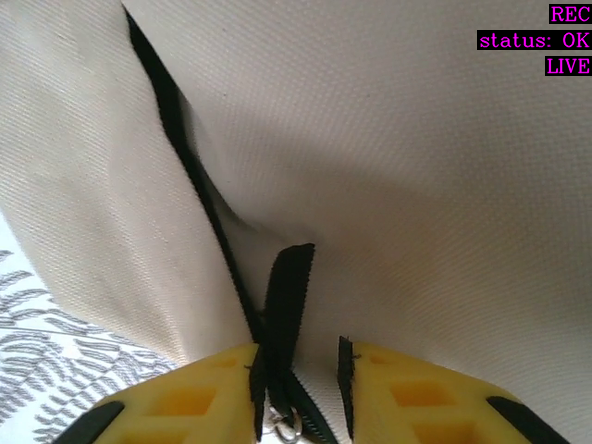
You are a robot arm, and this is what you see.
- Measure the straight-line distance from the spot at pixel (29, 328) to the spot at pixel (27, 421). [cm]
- 3.9 cm
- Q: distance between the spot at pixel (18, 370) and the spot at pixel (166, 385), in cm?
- 10.3 cm
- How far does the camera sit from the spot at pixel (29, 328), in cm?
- 13.0 cm
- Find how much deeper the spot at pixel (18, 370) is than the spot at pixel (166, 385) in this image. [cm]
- 6.3 cm
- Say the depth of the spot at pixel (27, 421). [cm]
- 13.7 cm
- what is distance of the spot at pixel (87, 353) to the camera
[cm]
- 13.4 cm
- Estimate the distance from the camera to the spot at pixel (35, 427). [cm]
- 13.8 cm
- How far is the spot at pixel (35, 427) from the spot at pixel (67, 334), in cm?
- 4.2 cm
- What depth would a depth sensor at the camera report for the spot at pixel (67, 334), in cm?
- 13.1 cm
